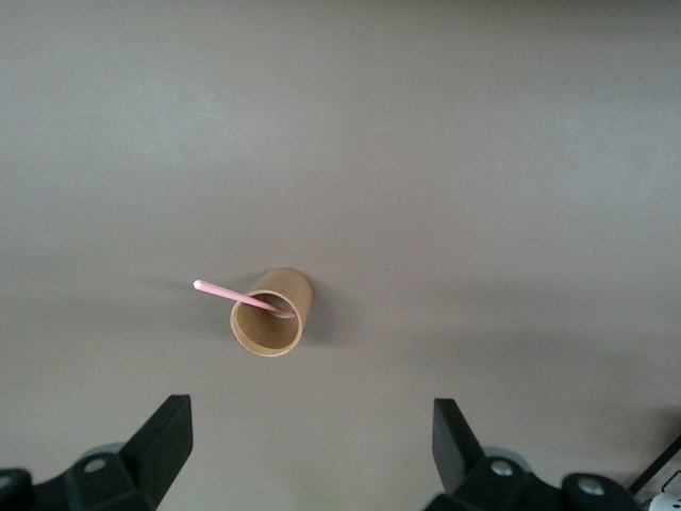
**Find the depth of the thin pink chopstick at (230, 295). I need it in centimeters. No need to be exact. Don't use digits.**
forty-two centimetres

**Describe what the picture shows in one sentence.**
A tan, wood-like cup holding a thin pink stick stands on a plain greyish surface, with two black gripper fingers at the bottom of the view and part of another object in the lower right corner.

**What's the camera's distance to the surface at (53, 133) in centimeters? No need to be exact. Don't use digits.**
fifty-six centimetres

**Measure the straight-line distance from the surface at (106, 113) to the surface at (53, 133). I need it in centimeters. No need to be exact. Don't use digits.**
eight centimetres

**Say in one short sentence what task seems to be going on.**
The gripper seems to be placing a pink stick in a cup or about to take it out.

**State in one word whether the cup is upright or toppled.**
Upright

